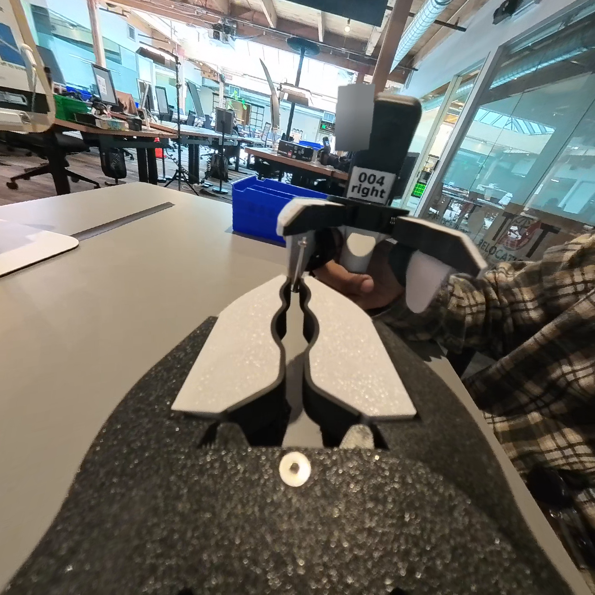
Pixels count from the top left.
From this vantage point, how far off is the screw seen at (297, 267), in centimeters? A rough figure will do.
14
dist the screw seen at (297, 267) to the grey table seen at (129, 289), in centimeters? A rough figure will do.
28
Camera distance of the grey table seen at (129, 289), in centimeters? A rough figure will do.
32
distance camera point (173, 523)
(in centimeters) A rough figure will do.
4
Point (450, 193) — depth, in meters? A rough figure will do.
3.42
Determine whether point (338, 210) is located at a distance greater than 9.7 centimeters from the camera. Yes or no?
yes
